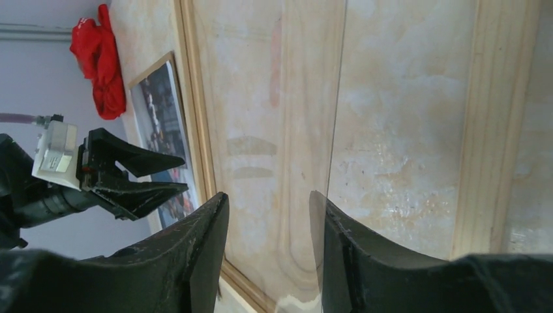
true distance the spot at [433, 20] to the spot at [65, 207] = 16.6 in
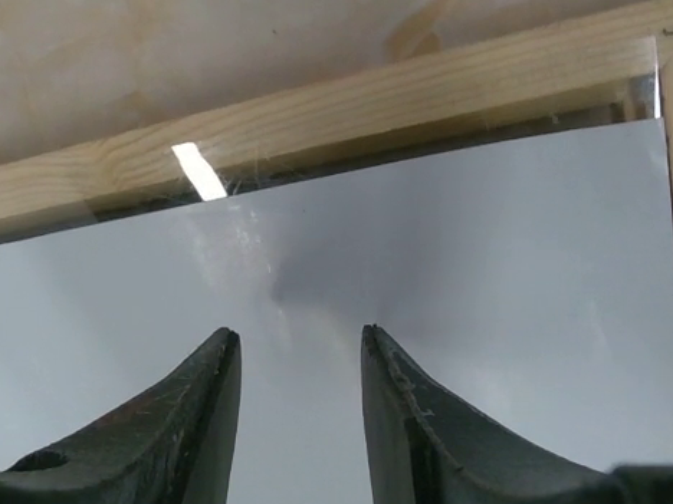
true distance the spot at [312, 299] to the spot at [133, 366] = 2.7 in
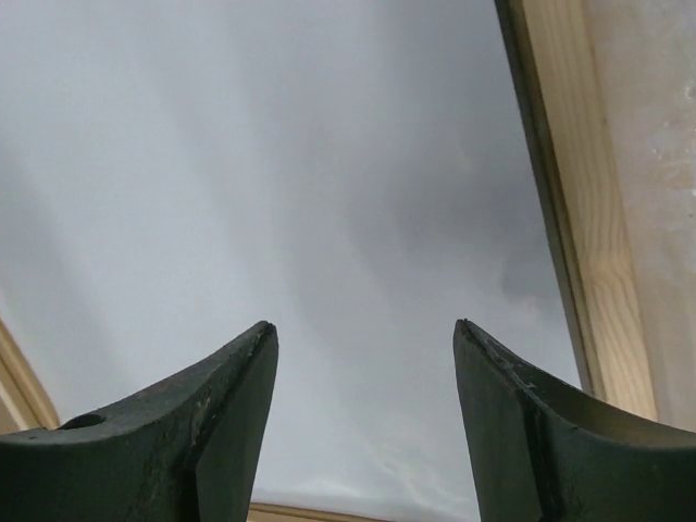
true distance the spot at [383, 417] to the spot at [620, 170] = 5.9 in
